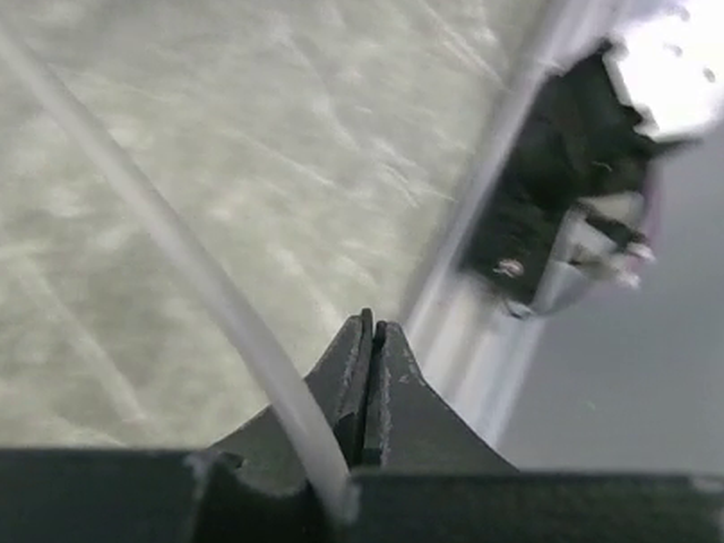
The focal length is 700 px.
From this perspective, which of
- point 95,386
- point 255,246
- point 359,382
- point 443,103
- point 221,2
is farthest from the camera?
point 443,103

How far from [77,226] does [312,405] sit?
36.6cm

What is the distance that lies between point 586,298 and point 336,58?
0.853ft

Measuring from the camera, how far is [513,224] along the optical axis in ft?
1.651

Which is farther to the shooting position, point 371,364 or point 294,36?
point 294,36

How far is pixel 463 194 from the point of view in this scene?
51.7cm

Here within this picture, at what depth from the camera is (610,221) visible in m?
0.542

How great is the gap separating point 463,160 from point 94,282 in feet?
0.893

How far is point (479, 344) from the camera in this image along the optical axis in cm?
48.3

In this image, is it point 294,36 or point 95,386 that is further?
point 294,36

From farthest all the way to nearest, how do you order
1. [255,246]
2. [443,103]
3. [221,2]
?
1. [443,103]
2. [221,2]
3. [255,246]

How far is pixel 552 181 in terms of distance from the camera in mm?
488

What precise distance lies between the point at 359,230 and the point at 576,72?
0.174m

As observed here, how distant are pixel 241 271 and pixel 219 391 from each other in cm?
7.5

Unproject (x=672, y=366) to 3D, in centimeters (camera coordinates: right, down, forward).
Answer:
(24.1, 7.4, 53.1)

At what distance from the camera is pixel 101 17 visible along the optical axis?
464 mm

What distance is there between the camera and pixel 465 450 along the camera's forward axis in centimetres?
8.1

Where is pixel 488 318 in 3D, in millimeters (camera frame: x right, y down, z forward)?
(89, 33, 492)

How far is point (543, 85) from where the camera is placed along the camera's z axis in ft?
1.854

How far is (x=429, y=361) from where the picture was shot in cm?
46.8

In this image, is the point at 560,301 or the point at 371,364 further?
the point at 560,301

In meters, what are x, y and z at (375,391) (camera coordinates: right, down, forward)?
(0.002, 0.017, 0.102)

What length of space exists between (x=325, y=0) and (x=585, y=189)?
0.241m
